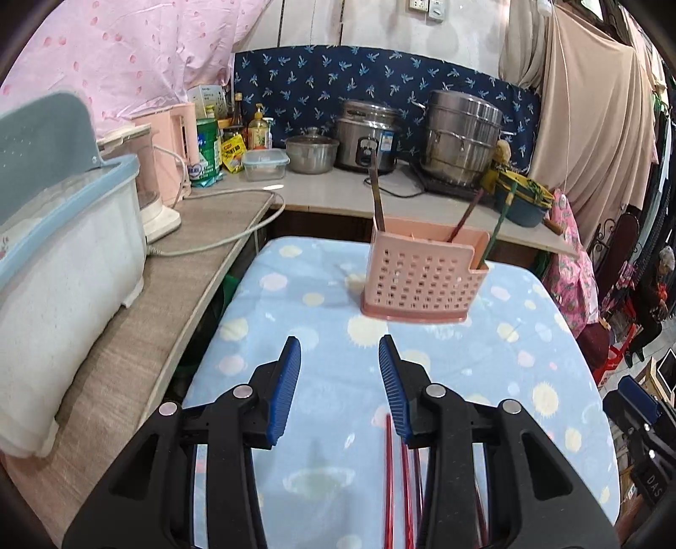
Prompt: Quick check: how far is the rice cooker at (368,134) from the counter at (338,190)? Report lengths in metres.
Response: 0.253 m.

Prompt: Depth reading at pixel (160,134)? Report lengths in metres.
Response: 0.408 m.

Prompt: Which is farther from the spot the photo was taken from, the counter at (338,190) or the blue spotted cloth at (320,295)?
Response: The counter.

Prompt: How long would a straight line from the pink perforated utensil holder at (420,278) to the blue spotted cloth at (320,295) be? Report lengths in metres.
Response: 0.166 m.

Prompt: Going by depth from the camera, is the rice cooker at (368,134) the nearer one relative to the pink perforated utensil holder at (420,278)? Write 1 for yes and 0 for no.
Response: 0

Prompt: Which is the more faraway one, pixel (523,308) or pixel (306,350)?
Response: Pixel (523,308).

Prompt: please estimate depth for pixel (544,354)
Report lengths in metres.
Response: 0.338 m.

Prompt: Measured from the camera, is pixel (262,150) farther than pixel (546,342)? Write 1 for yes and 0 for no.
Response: 1

